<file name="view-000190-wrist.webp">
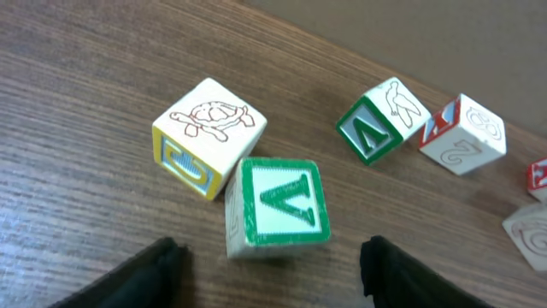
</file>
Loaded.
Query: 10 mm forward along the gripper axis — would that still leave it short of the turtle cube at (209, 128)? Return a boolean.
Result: true
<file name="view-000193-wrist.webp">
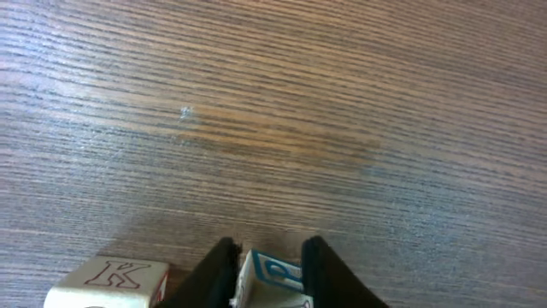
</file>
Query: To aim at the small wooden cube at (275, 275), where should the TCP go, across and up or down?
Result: 2 mm to the right, 11 mm down
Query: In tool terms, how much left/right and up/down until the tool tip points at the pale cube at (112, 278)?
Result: 55 mm to the left, 7 mm down
